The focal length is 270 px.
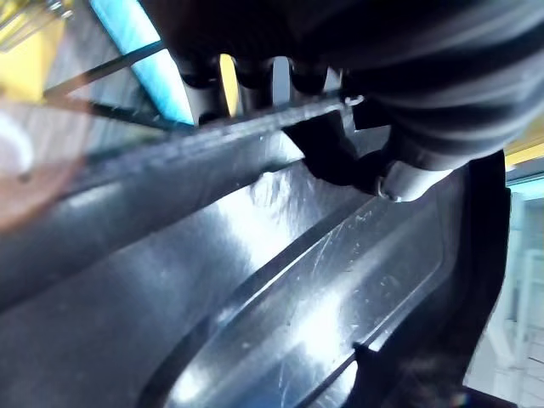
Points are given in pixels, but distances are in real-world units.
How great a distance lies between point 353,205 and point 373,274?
43mm

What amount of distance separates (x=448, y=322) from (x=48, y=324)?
0.778 feet

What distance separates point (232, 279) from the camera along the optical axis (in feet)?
0.319

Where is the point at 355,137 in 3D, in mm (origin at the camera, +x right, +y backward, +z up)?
(33, -114, 36)

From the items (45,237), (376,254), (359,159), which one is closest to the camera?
(45,237)

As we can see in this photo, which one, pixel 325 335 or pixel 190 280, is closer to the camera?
pixel 190 280

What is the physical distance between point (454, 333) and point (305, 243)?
16.3cm

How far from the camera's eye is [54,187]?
78mm

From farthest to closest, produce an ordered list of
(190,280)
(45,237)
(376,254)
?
1. (376,254)
2. (190,280)
3. (45,237)

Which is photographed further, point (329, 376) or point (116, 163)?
point (329, 376)

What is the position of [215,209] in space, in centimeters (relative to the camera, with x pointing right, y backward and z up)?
(-2.4, -10.0, 0.4)

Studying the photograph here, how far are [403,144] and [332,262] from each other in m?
0.067

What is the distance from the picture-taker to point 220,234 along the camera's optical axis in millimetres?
99

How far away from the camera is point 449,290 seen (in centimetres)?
20.3

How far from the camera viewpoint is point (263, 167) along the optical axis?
103 mm

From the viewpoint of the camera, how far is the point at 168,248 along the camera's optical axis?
0.089 m

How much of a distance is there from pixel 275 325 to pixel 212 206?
53 millimetres

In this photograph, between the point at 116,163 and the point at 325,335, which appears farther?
the point at 325,335

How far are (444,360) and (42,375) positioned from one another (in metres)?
0.214

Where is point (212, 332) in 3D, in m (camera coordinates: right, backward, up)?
(-0.023, -0.093, -0.040)

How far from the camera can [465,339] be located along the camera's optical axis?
0.639ft

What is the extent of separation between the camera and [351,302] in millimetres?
136

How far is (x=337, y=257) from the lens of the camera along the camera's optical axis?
0.127 meters
